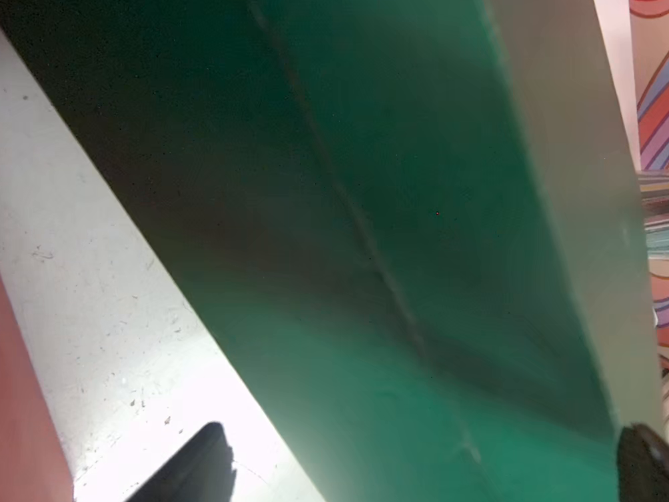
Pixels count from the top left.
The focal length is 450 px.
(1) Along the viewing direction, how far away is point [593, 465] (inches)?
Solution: Approximately 4.0 inches.
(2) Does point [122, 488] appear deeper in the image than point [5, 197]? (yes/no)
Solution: Yes.
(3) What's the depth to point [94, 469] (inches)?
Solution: Approximately 10.2 inches.
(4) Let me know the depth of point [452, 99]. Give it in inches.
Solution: Approximately 2.7 inches.
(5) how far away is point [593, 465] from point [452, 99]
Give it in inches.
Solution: Approximately 3.5 inches.
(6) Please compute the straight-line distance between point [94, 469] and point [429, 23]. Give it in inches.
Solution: Approximately 10.5 inches.
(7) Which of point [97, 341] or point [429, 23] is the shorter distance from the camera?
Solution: Point [429, 23].
